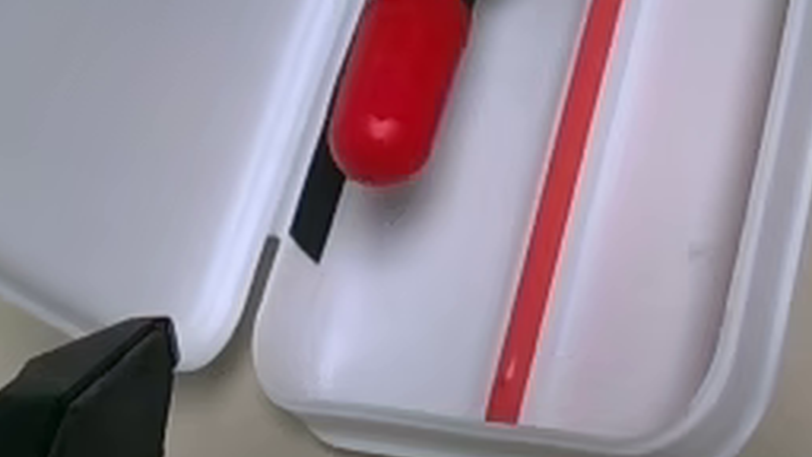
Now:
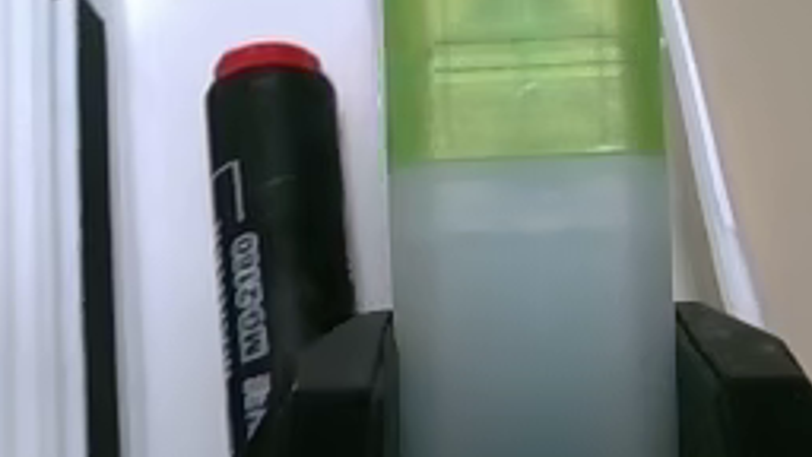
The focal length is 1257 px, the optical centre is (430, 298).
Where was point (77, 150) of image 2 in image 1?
out of view
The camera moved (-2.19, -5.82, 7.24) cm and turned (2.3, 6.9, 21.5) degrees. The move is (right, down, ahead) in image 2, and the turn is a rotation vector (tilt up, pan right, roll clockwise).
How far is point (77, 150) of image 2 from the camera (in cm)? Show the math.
In image 1: out of view, so can't triangulate
Depth by eye ≈ 18.1 cm
